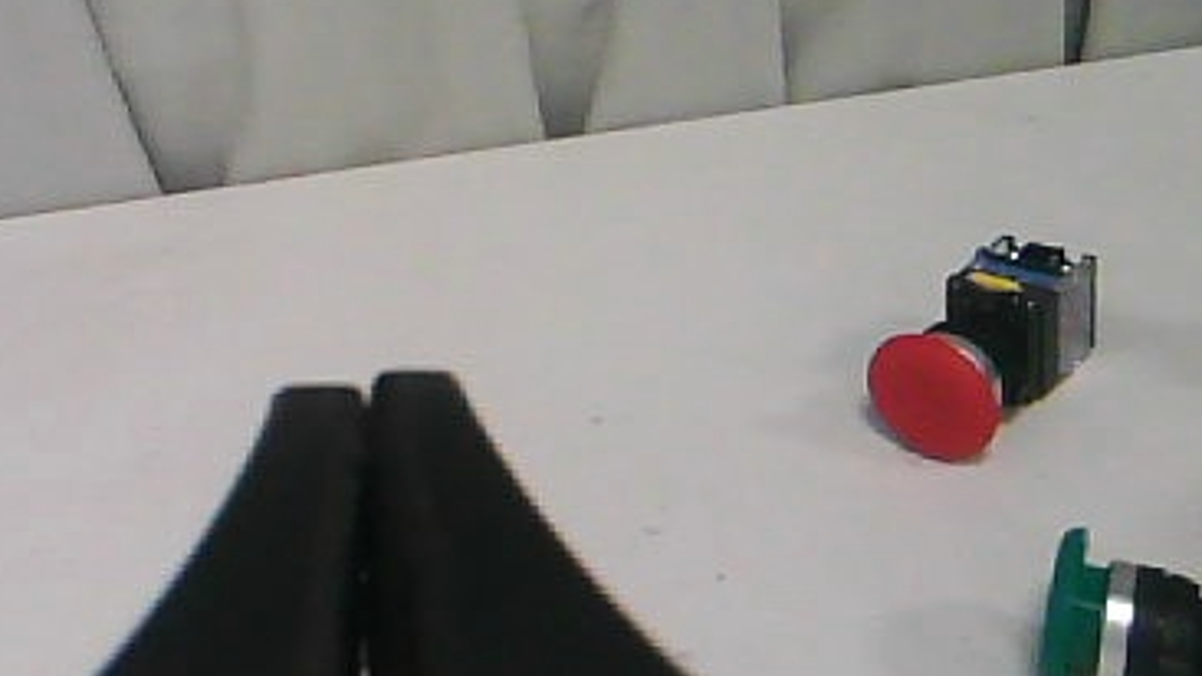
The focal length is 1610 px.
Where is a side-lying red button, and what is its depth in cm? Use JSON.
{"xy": [931, 392], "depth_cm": 45.1}
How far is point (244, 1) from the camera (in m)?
0.65
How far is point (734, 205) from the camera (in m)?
0.62
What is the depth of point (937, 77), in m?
0.68
